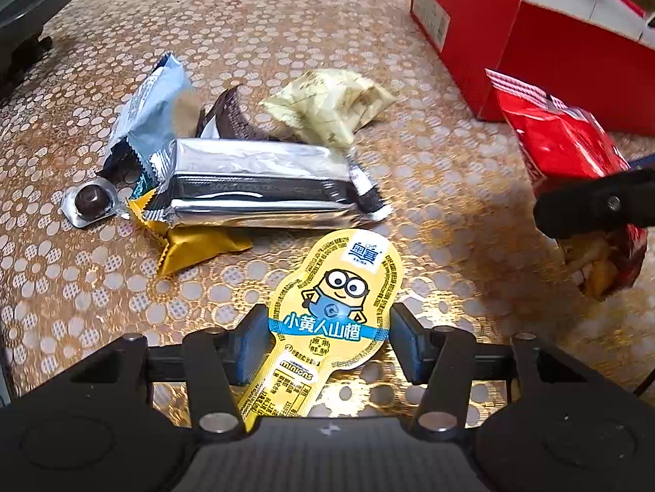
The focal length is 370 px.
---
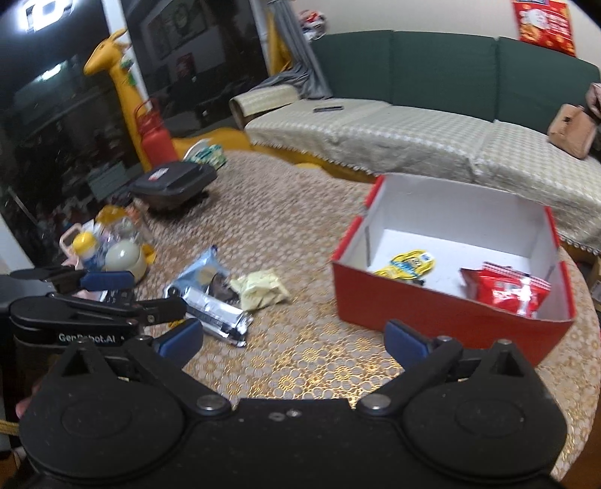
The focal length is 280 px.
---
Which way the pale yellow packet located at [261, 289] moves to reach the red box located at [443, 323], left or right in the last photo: right.
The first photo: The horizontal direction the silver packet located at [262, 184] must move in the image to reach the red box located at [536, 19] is right.
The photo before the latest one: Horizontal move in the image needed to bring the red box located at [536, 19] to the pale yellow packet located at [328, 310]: left.
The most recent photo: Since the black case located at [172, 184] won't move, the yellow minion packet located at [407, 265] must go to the left in the image to meet it.
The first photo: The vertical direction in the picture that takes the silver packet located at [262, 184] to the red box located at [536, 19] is up.
